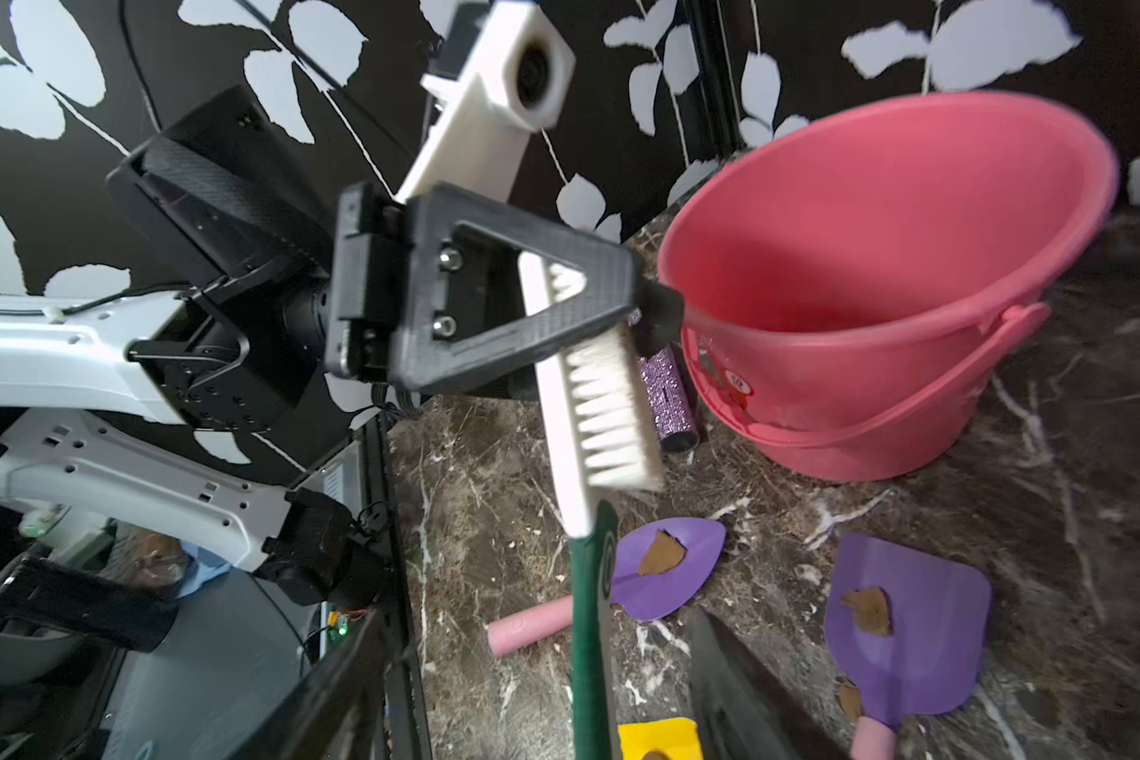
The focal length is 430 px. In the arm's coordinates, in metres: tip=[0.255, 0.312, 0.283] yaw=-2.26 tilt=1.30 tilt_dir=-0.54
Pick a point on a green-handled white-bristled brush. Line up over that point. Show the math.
Green-handled white-bristled brush: pixel (600, 432)
Going straight down, the gripper lands at: (566, 659)
Error right in the image ≈ 0.020 m
Error up in the image ≈ 0.051 m
Image right, in the arm's axes = (cos(yaw), sin(yaw)) = (cos(-2.26), sin(-2.26)) = (-0.636, -0.772)
Image up, in the arm's axes = (-sin(yaw), cos(yaw)) = (0.772, -0.636)
Move = error right × image right + error up × image up = 0.020 × (-0.636, -0.772) + 0.051 × (0.772, -0.636) = (0.027, -0.048) m
New position = tip + move = (0.255, 0.312) + (0.027, -0.048) = (0.282, 0.264) m
Length of the move = √(0.027² + (-0.048)²) = 0.055 m
Lined up before the move (within 0.02 m)? 0.055 ≥ 0.02, so no
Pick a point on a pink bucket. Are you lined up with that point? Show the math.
Pink bucket: pixel (862, 258)
Going straight down, the gripper lands at: (566, 659)
Error right in the image ≈ 0.201 m
Error up in the image ≈ 0.282 m
Image right, in the arm's axes = (cos(yaw), sin(yaw)) = (cos(-2.26), sin(-2.26)) = (-0.636, -0.772)
Image up, in the arm's axes = (-sin(yaw), cos(yaw)) = (0.772, -0.636)
Move = error right × image right + error up × image up = 0.201 × (-0.636, -0.772) + 0.282 × (0.772, -0.636) = (0.090, -0.335) m
New position = tip + move = (0.255, 0.312) + (0.090, -0.335) = (0.345, -0.023) m
Length of the move = √(0.090² + (-0.335)²) = 0.347 m
Lined up (within 0.02 m)? 0.347 ≥ 0.02, so no
